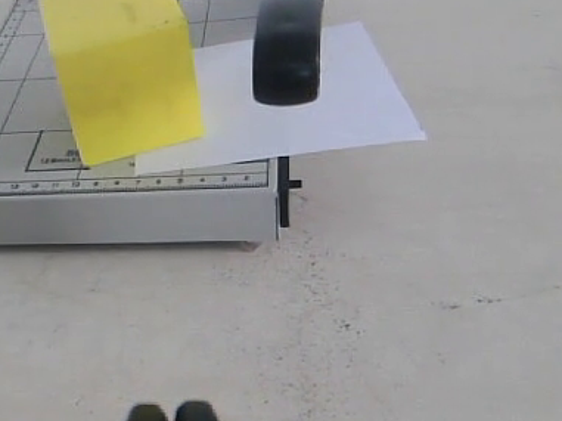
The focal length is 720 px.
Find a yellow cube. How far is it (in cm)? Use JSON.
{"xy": [115, 31], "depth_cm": 31.2}
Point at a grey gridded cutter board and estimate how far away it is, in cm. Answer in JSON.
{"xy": [8, 180], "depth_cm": 35.0}
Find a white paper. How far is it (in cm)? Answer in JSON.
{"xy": [359, 110], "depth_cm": 34.5}
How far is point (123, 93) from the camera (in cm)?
32.5
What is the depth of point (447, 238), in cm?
33.6
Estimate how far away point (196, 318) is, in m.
0.32
